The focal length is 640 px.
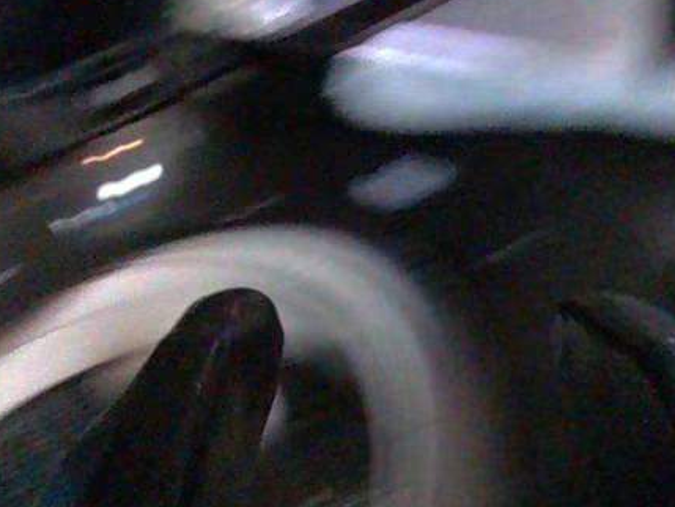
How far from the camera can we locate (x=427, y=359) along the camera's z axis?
1.241 feet

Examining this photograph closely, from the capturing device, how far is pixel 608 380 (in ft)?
0.269

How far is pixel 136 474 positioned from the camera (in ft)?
0.206

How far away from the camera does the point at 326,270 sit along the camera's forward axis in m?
0.431

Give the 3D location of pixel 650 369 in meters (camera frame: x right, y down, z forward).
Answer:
(0.036, 0.013, 0.071)

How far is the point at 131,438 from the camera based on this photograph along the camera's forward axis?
66mm

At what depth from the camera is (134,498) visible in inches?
2.41

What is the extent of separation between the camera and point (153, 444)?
65 millimetres

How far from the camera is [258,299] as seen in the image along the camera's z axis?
9.9 centimetres

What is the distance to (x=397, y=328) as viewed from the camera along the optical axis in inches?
15.61
